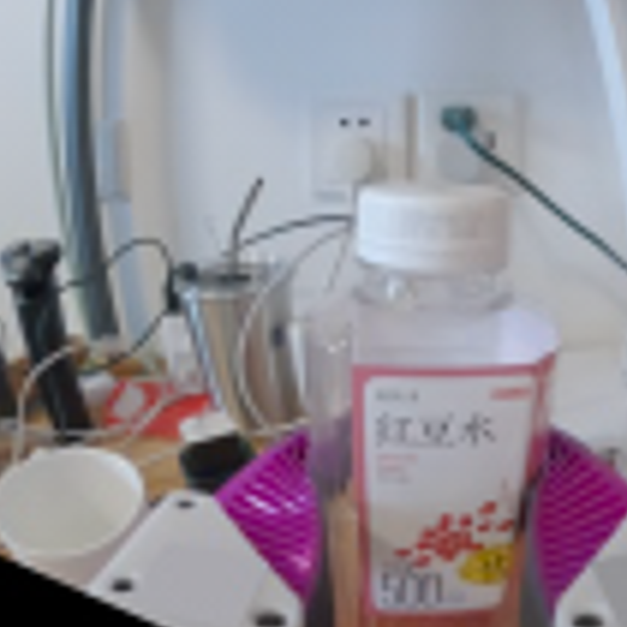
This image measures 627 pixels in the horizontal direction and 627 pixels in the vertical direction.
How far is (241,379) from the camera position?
331 mm

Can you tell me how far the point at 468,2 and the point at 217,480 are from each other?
38.2 cm

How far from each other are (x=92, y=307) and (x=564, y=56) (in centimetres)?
49.9

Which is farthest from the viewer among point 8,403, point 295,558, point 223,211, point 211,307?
point 223,211

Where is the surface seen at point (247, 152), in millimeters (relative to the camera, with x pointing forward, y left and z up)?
(442, 61, 138)

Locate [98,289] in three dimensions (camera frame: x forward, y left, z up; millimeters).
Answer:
(511, 225, 16)

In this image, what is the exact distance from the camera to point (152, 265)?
51.3 cm

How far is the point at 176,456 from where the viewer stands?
14.23 inches

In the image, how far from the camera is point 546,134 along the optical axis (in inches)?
14.03

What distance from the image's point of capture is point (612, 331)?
0.389 metres

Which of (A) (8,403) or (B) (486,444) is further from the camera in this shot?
(A) (8,403)

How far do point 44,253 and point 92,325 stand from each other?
19.5 cm

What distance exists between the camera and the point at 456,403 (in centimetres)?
10.0

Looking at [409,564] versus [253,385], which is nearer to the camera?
[409,564]

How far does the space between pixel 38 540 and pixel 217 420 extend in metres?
0.140

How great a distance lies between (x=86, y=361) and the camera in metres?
0.485

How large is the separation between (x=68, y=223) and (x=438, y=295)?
19.38 inches

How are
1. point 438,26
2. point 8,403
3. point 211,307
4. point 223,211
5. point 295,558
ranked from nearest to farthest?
point 295,558
point 211,307
point 438,26
point 8,403
point 223,211

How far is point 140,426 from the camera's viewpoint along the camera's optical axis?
395 mm

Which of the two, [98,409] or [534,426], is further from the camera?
[98,409]

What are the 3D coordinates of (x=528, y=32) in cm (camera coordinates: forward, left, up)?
(33.3, -16.0, 21.3)

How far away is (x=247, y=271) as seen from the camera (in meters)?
0.357

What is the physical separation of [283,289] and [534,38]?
0.877ft
